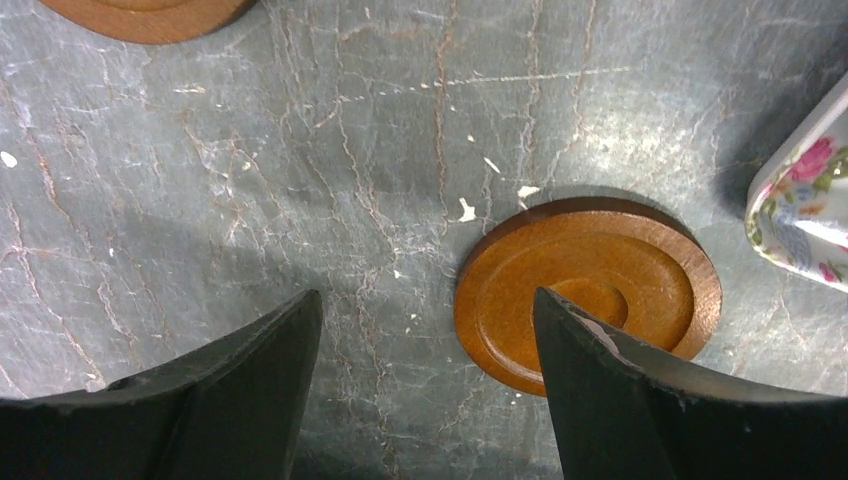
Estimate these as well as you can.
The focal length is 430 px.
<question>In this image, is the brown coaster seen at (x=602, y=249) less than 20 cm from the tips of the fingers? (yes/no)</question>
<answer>yes</answer>
